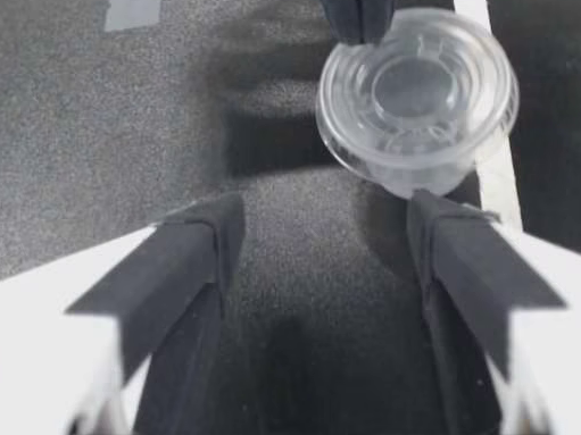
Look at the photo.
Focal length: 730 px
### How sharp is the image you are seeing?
Rather soft and slightly blurry.

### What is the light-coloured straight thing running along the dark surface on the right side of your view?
It looks like a narrow white strip or line on the surface.

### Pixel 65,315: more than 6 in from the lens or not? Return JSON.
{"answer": false}

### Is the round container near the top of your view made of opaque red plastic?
No, it's clear and colourless.

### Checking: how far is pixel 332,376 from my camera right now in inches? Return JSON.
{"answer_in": 6.8}

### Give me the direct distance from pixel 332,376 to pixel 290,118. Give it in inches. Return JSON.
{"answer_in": 2.9}

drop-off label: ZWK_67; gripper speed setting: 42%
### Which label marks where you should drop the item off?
The drop-off label is ZWK_67.

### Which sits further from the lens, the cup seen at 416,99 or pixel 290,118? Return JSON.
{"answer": "pixel 290,118"}

